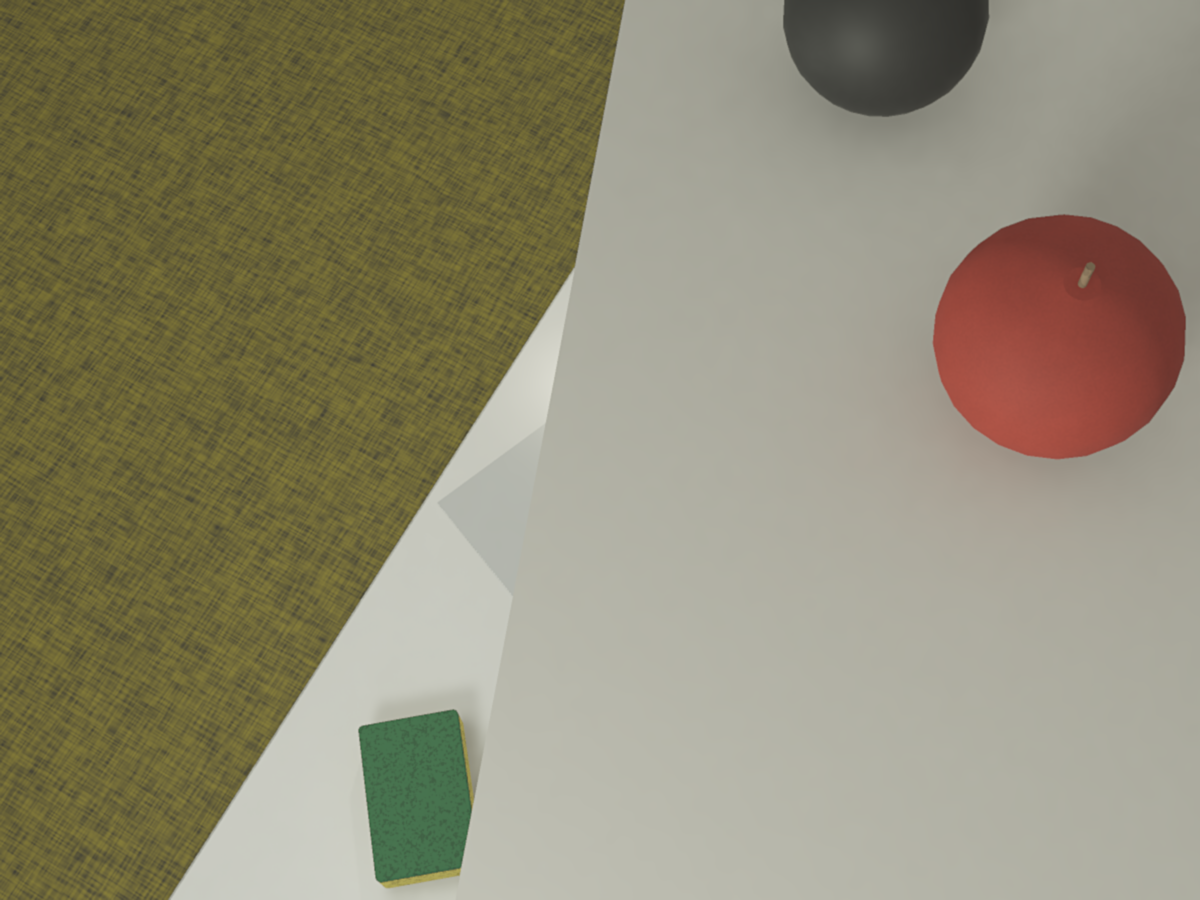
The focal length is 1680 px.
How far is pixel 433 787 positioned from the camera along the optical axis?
3.792 ft

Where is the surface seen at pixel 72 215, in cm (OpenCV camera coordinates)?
(-66.4, -29.5, 211.0)

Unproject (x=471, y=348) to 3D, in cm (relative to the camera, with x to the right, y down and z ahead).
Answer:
(-15.4, -12.2, 201.5)

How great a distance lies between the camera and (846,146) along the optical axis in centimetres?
57.0

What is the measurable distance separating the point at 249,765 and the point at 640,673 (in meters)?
1.42

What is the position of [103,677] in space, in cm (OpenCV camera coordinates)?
(-55.6, 25.5, 187.9)

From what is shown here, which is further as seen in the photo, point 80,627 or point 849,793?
point 80,627

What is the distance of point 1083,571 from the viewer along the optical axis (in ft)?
1.67

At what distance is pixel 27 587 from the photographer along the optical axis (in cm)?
192.3

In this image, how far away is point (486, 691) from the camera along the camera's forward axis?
1.22 meters

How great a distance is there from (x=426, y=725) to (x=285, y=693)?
2.397 ft

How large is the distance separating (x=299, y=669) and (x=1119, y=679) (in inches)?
57.92

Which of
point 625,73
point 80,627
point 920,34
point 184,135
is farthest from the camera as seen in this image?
point 184,135

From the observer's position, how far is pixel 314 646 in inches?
74.08

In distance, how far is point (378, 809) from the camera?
1152 mm

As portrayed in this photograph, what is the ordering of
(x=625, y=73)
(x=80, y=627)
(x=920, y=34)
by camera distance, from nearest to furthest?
1. (x=920, y=34)
2. (x=625, y=73)
3. (x=80, y=627)

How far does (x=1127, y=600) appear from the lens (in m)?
0.51

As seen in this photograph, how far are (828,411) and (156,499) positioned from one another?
60.79 inches

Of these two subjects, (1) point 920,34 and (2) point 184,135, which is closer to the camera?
(1) point 920,34

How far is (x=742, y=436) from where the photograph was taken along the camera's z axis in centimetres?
53.1

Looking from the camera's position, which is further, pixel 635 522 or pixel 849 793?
pixel 635 522

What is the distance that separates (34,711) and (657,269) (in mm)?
1505

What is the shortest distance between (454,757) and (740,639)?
69.1 centimetres
